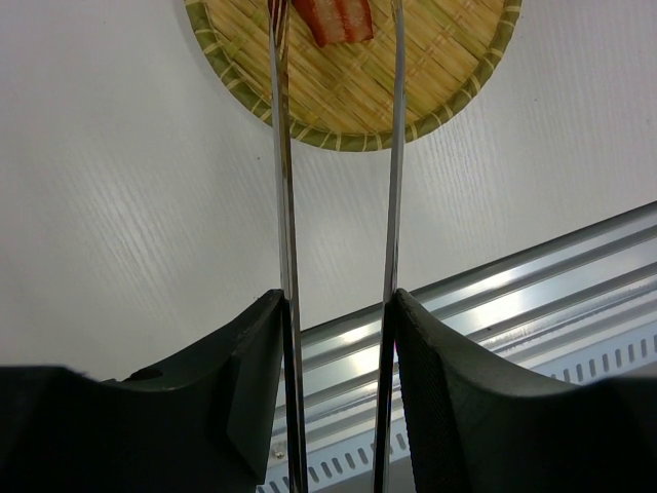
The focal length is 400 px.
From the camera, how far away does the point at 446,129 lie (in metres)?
0.25

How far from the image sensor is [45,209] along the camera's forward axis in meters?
0.24

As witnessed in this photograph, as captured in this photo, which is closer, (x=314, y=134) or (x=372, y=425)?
(x=314, y=134)

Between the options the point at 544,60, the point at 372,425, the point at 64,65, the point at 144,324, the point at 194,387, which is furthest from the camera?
the point at 372,425

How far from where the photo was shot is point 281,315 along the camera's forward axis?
13.9cm

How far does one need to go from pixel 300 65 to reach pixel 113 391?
211 millimetres

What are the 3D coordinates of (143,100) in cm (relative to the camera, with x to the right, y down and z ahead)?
(-10.9, -8.4, 22.7)

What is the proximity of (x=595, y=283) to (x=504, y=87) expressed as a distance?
0.16 metres

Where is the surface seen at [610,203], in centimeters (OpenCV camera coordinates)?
(19.5, -3.1, 28.0)

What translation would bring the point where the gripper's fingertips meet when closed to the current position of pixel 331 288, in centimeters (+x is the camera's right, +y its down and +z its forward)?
(-0.3, 0.9, 12.6)

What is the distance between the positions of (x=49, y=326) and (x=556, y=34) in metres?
0.37

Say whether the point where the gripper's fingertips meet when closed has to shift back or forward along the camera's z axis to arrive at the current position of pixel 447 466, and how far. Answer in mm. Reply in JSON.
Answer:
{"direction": "back", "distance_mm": 74}

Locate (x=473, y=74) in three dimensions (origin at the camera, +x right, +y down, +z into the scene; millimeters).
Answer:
(79, -97, 224)

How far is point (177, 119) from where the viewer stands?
9.13 inches

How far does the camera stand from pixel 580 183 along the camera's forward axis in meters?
0.27

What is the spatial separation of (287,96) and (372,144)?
0.05 metres

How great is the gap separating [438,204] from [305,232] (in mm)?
90

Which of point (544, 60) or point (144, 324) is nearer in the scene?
point (544, 60)

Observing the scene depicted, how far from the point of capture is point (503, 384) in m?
0.07

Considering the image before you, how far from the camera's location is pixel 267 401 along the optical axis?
115mm

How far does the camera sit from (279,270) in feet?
0.88

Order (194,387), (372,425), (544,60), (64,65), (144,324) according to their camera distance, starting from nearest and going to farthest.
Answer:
1. (194,387)
2. (64,65)
3. (544,60)
4. (144,324)
5. (372,425)

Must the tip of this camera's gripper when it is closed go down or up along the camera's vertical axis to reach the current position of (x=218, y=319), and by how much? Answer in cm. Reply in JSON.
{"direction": "down", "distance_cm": 3.1}

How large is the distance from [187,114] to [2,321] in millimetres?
183

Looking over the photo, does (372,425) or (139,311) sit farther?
(372,425)

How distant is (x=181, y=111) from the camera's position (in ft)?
0.76

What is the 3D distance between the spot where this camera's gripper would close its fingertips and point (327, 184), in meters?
0.12
